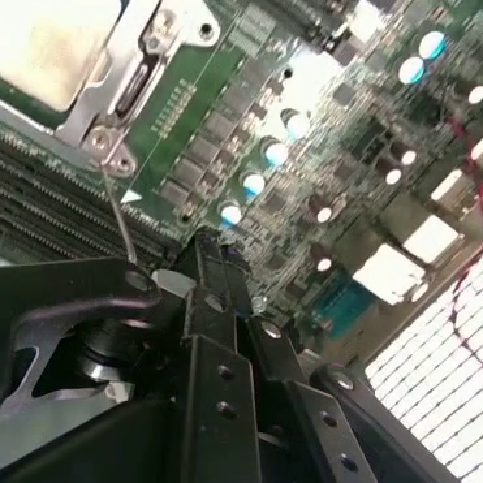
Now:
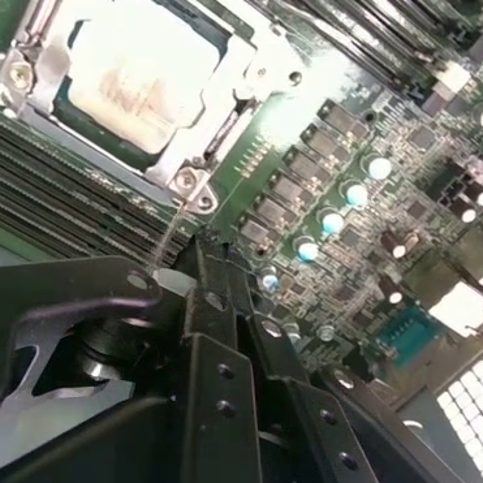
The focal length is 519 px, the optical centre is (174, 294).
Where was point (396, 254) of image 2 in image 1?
[321, 218]
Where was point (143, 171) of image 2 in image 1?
[54, 130]
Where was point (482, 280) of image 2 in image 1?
[406, 244]
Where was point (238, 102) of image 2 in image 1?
[148, 55]
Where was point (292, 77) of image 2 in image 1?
[204, 30]
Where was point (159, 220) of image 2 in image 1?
[78, 185]
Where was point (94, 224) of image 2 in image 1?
[10, 188]
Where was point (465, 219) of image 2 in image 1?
[389, 180]
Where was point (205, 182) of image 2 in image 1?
[120, 143]
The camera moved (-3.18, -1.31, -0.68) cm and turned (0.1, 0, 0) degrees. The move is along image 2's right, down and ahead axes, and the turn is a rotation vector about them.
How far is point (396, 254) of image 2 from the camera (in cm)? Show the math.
In image 1: (321, 218)
Lens distortion: small
Without the rotation = (321, 218) rotated by (-0.1, 0, 0) degrees = (321, 219)
Parallax in x = 321 - 396 = -75 px
Pixels from centre = 321 - 174 = 147 px
Depth = (focal length * move right - pixels from centre * move ahead) / parallax = (519 * (-3.18) - 147 * (-0.68)) / (-75) = (-1650.42 - (-99.96)) / (-75) = -1550.46 / (-75) = 20.7 cm
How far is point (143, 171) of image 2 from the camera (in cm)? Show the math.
In image 1: (54, 130)
Lens distortion: small
Without the rotation = (54, 130) rotated by (-0.1, 0, 0) degrees = (54, 131)
Parallax in x = 54 - 143 = -89 px
Pixels from centre = 54 - 174 = -120 px
Depth = (focal length * move right - pixels from centre * move ahead) / parallax = (519 * (-3.18) - (-120) * (-0.68)) / (-89) = (-1650.42 - 81.6) / (-89) = -1732.02 / (-89) = 19.5 cm
